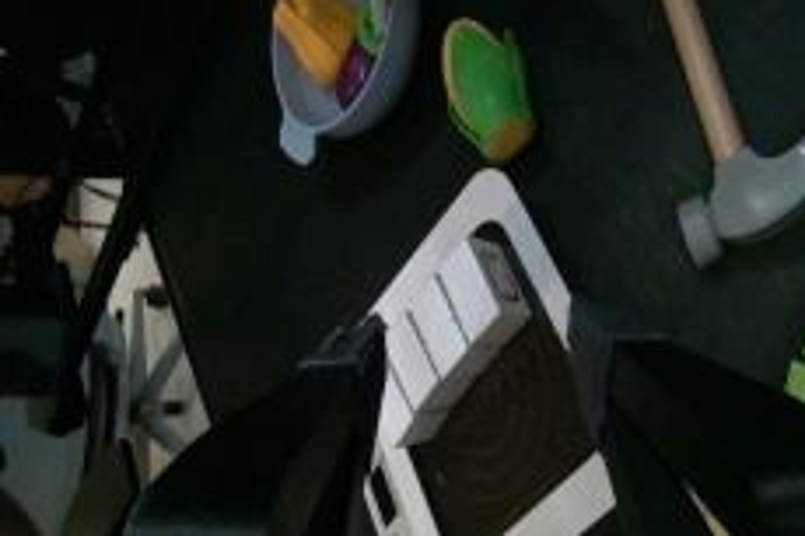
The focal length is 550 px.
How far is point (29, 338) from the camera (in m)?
0.651
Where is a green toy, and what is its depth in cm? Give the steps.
Pixel: (484, 75)
Opposite edges: (450, 97), (522, 83)
Apparent span = √((522 - 450)² + (97 - 83)²) = 73 px
Physical span ≈ 4.3 cm
Depth = focal length × physical span / apparent span = 550 × 4.3 / 73 = 32.4 cm
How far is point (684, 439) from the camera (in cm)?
9.0
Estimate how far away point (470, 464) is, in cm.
31.4
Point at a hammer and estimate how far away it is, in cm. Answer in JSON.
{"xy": [754, 197], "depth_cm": 24.4}
